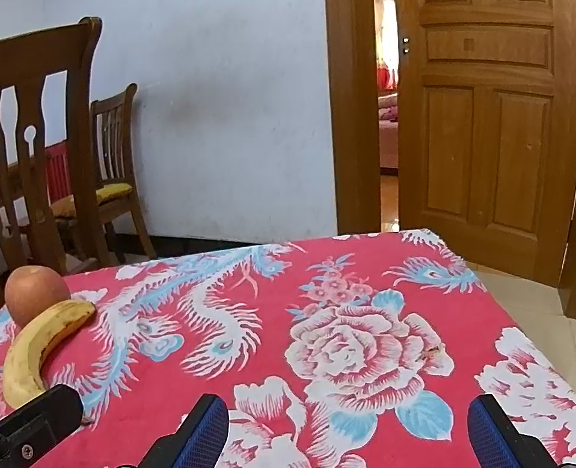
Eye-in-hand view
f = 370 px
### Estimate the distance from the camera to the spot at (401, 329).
0.8 feet

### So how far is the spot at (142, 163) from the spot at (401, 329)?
5.7 feet

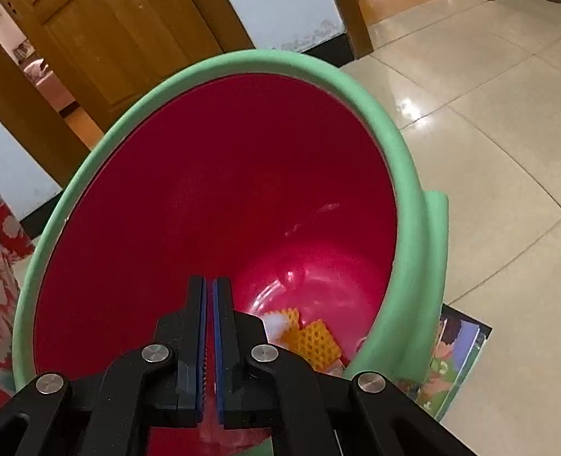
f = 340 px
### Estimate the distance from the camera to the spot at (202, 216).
1.0 feet

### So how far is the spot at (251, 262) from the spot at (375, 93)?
3.0 feet

